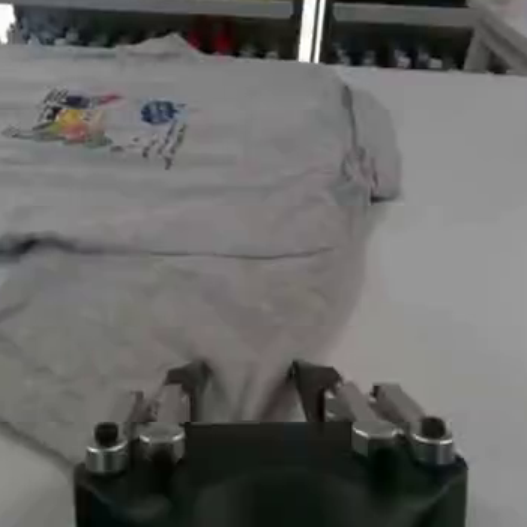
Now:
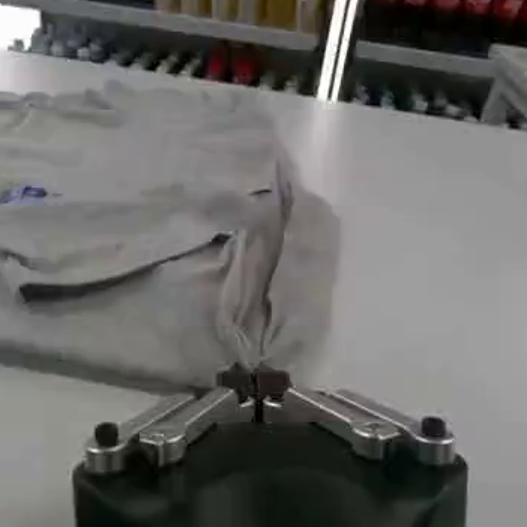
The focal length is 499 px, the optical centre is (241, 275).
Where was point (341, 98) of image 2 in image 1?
[324, 62]
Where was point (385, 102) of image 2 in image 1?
[367, 62]
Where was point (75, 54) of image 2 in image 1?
[54, 44]
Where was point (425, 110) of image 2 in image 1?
[409, 66]
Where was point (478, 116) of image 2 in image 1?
[461, 66]
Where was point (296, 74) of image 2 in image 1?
[274, 44]
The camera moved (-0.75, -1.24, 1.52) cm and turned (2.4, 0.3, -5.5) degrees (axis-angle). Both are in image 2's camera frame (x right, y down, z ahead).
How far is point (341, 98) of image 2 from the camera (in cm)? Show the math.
Same point in image 1: (324, 62)
Lens distortion: small
With the camera's turn undone = (324, 62) rotated by (-2.4, -0.3, 5.5) degrees = (339, 95)
Shift in y = 95 - 98 = -3 px, too small to triangulate
Estimated depth ≈ 124.7 cm
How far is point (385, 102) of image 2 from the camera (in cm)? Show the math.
Same point in image 1: (367, 62)
Lens distortion: small
With the camera's turn undone = (367, 62) rotated by (-2.4, -0.3, 5.5) degrees = (381, 99)
Shift in x = 381 - 385 = -4 px, too small to triangulate
Estimated depth ≈ 133.9 cm
